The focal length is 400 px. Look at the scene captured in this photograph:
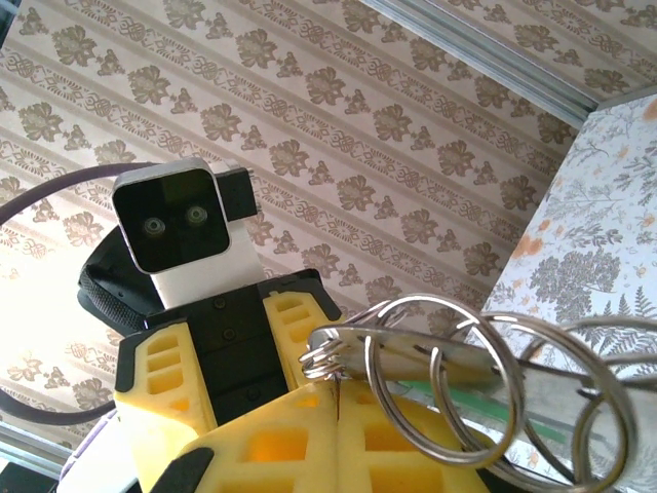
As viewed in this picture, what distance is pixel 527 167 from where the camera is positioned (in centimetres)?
74.8

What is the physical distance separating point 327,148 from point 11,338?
0.68 m

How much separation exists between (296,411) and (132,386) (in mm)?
79

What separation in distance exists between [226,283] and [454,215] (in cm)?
63.2

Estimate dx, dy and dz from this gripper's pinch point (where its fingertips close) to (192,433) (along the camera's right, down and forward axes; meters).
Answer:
(-0.039, 0.016, 0.015)

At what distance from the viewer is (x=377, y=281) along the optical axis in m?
0.76

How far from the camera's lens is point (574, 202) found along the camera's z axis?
604 mm

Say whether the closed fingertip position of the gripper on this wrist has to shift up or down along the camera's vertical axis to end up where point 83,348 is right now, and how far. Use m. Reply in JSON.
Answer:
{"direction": "down", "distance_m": 0.156}

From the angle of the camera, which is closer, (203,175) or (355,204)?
(203,175)

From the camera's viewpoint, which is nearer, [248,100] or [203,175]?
[203,175]

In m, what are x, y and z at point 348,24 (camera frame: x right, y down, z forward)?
(0.030, -0.388, 0.697)

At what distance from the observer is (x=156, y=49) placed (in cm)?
68.3

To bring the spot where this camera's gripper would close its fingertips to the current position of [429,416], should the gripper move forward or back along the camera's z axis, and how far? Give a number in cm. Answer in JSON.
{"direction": "back", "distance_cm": 2.2}

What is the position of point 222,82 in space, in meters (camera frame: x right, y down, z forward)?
(-0.191, -0.286, 0.698)

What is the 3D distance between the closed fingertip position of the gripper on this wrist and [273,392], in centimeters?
9.8

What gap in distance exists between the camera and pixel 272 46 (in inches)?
27.36

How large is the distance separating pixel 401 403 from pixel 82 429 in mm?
881

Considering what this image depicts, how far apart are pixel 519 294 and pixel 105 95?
2.515ft

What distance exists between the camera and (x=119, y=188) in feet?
0.51

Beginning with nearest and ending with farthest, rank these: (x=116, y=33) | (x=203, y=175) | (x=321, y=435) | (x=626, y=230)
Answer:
1. (x=321, y=435)
2. (x=203, y=175)
3. (x=626, y=230)
4. (x=116, y=33)

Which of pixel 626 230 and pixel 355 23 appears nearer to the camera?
pixel 626 230

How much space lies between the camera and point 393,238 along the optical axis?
29.59 inches

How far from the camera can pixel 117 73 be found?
0.68 m

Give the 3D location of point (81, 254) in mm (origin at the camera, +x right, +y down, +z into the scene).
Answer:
(-452, 15, 718)

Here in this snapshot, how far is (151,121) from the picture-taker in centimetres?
69.8

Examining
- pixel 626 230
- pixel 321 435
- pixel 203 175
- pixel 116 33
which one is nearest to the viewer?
pixel 321 435

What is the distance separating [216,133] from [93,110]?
0.693ft
